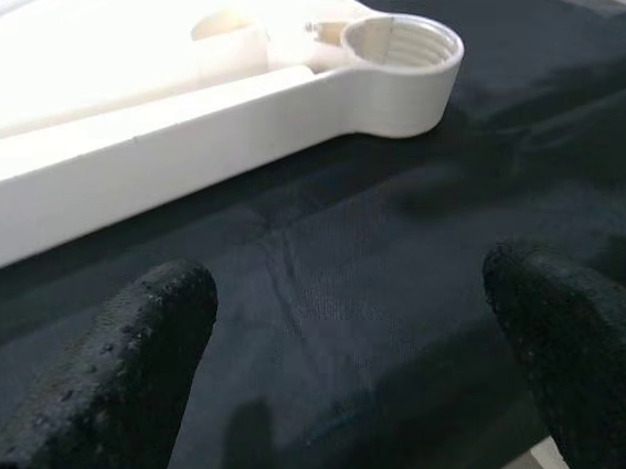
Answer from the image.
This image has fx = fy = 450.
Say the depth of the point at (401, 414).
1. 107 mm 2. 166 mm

2. 166 mm

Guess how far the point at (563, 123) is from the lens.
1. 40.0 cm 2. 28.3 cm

2. 28.3 cm

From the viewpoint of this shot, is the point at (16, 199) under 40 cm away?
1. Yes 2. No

1. Yes

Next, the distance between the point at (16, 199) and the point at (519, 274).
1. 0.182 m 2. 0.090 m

1. 0.182 m

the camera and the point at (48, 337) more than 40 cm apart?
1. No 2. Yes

1. No

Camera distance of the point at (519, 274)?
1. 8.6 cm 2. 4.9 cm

1. 8.6 cm

